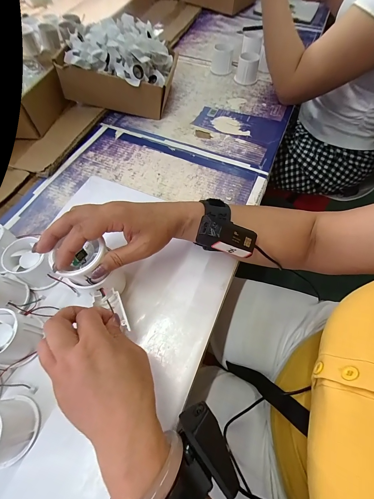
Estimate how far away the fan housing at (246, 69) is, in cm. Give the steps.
Endpoints: (249, 52), (244, 85)
Real size ~ 8.5 cm
Size in the image = sqrt((249 - 244)**2 + (85 - 52)**2) = 33 px
Focal length ~ 230 px
Depth = focal length * real size / size in the image = 230 * 8.5 / 33 = 59.2 cm
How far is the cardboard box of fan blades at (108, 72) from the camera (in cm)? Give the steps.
Endpoints: (53, 60), (171, 85)
Real size ~ 25.9 cm
Size in the image = sqrt((171 - 53)**2 + (85 - 60)**2) = 121 px
Depth = focal length * real size / size in the image = 230 * 25.9 / 121 = 49.2 cm
